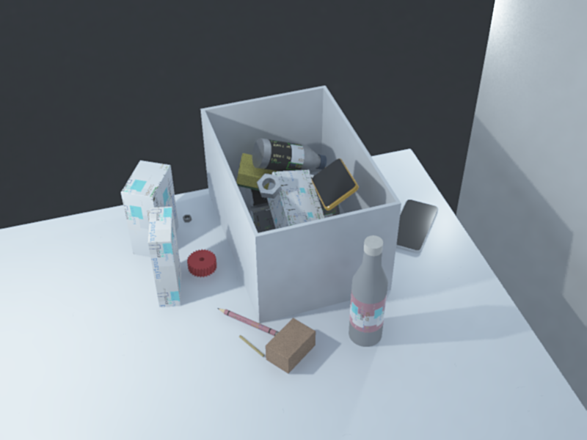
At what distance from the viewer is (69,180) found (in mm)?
3111

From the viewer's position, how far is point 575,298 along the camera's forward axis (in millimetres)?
1582

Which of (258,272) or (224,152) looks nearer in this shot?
(258,272)

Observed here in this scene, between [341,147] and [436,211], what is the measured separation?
0.25 meters

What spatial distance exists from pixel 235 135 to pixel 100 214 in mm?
330

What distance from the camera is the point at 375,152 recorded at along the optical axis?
10.605 ft

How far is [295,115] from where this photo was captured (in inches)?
64.96

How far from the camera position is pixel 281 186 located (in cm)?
148.9

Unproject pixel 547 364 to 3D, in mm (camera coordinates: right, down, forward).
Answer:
(441, 251, 1389)

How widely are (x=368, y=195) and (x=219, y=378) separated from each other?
0.43 metres

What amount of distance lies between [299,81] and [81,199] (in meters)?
1.16

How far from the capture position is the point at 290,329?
139.5 cm

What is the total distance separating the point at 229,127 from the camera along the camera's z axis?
1617 millimetres

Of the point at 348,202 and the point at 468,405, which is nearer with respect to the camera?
the point at 468,405

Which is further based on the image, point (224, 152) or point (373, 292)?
point (224, 152)

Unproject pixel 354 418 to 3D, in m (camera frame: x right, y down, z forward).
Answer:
(0.099, 0.325, 1.311)

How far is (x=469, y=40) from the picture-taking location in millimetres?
3873
